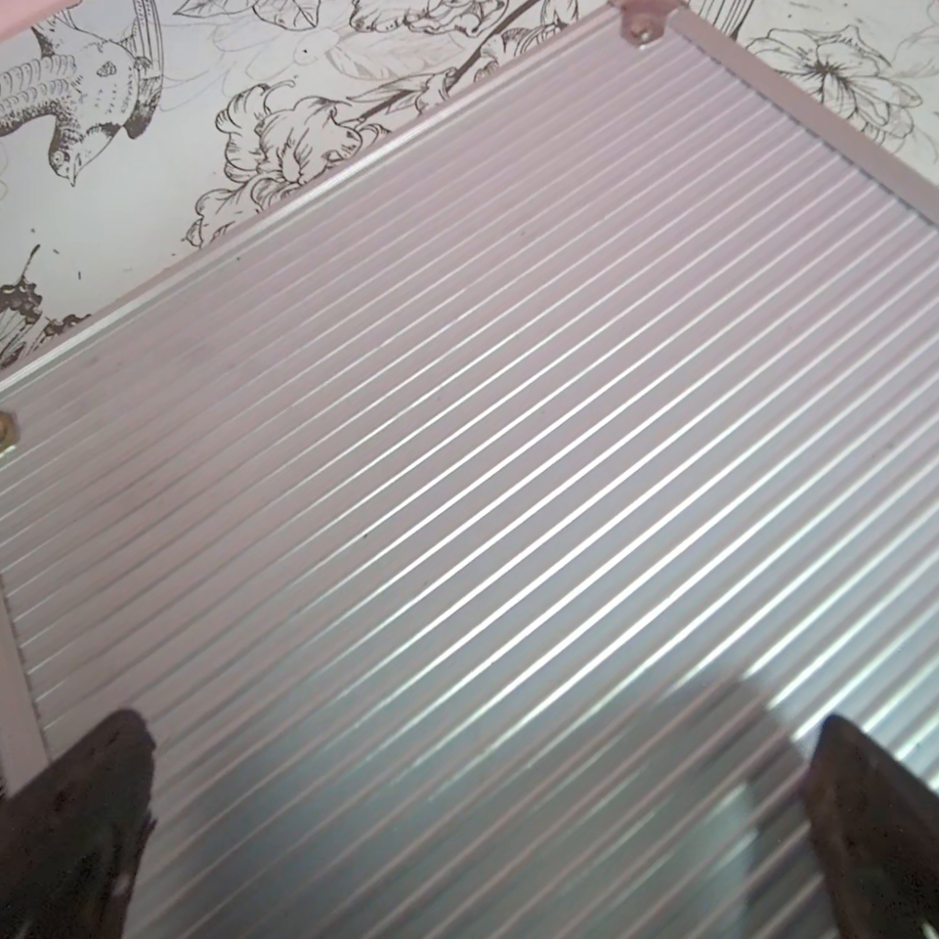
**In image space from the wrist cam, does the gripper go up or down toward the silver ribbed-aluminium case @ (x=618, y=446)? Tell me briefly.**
That's a move up.

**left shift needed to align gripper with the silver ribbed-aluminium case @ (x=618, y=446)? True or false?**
false

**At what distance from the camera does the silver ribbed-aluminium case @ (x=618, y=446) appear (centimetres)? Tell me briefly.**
Depth: 12.5 centimeters.

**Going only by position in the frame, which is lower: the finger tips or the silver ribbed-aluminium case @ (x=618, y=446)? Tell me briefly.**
The finger tips are lower in the frame.

